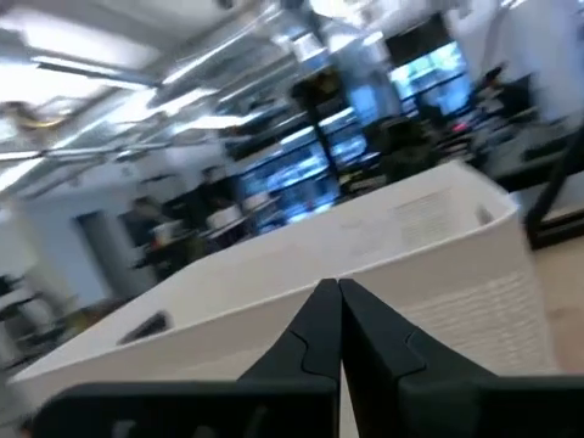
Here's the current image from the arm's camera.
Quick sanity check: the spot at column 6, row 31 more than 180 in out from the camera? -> No
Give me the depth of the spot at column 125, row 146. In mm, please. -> 5315
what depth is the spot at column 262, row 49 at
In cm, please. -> 485.4
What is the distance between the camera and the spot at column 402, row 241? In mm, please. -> 467
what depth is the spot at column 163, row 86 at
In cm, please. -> 480.2
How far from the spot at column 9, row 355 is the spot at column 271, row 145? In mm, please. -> 4137
